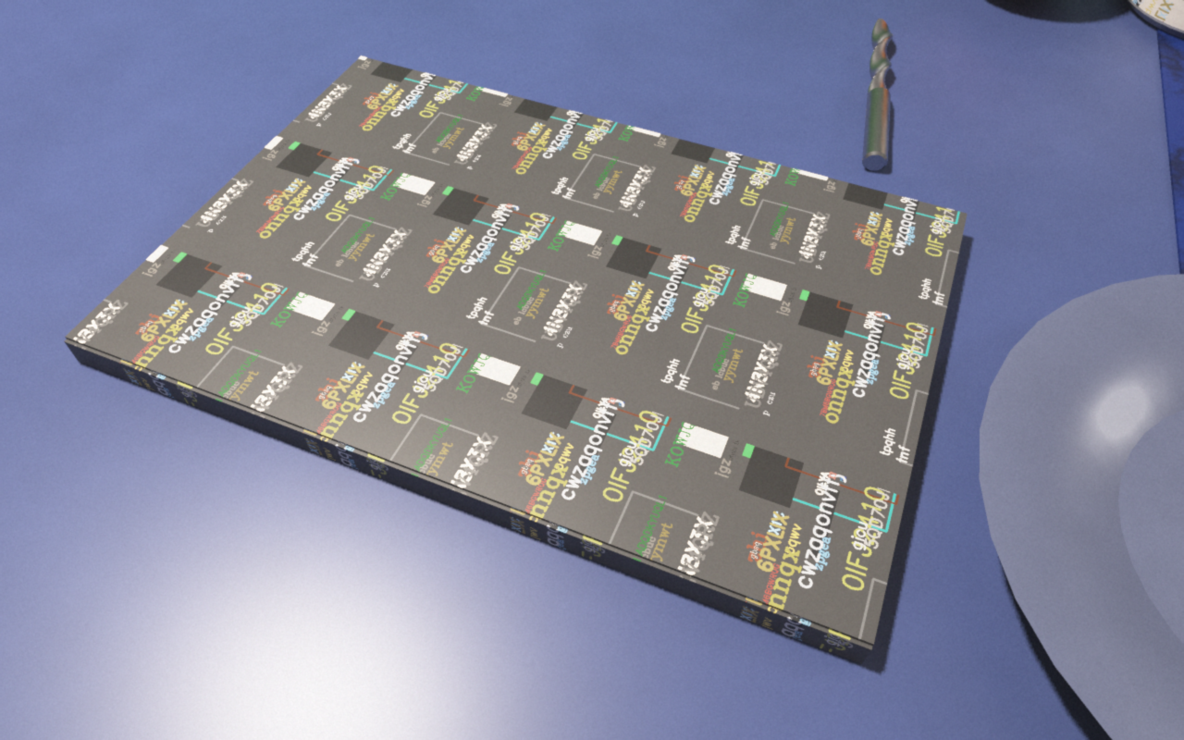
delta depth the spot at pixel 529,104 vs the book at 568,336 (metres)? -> 0.071 metres
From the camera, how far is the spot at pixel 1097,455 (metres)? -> 0.230 metres
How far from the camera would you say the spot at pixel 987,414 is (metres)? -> 0.227 metres
